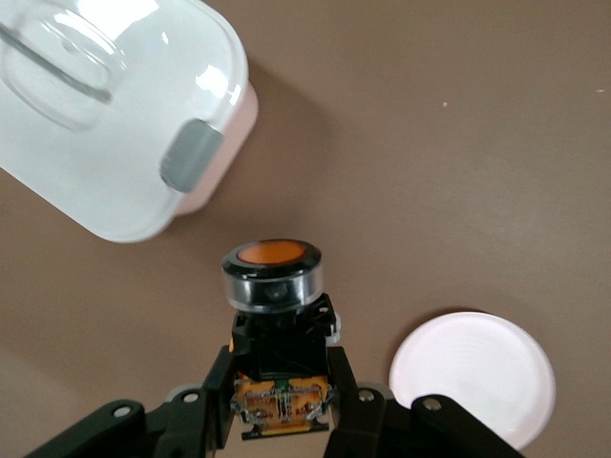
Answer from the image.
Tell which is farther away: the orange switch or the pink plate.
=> the pink plate
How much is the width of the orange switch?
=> 0.034 metres
